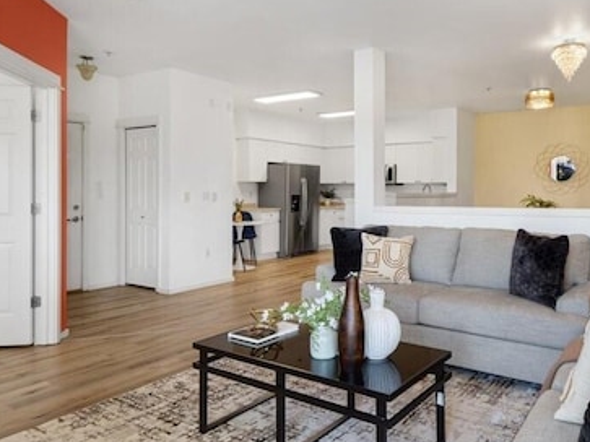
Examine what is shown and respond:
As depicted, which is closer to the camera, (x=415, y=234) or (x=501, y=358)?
(x=501, y=358)

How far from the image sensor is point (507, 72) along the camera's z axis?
521 cm

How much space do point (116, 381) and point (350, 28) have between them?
3.18 metres

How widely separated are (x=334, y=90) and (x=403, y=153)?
2.63 m

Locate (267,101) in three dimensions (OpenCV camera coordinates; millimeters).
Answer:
(-371, -1823, 7316)

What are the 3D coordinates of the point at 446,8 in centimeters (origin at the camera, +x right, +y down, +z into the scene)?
(118, -165, 349)

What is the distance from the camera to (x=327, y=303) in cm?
216

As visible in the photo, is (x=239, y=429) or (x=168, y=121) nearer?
(x=239, y=429)

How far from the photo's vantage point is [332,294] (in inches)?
86.8

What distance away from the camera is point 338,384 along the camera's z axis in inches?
76.1

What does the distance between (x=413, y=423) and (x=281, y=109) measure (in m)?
6.45

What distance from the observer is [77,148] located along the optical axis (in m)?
6.09

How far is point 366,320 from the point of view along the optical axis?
2142mm

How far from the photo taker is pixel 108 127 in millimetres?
6244

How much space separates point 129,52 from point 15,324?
9.04ft

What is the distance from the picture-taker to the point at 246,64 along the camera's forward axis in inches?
210

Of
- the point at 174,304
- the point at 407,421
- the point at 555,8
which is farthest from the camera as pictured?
the point at 174,304

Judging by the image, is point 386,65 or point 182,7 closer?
point 182,7

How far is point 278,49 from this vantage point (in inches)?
185

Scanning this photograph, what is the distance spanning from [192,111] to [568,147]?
18.5 ft

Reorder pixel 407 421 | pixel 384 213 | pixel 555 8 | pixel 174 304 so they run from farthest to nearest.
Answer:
pixel 174 304 → pixel 384 213 → pixel 555 8 → pixel 407 421

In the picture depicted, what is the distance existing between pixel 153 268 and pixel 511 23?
4715 mm

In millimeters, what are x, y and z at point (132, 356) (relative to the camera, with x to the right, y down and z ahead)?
(-1136, 973, 3754)
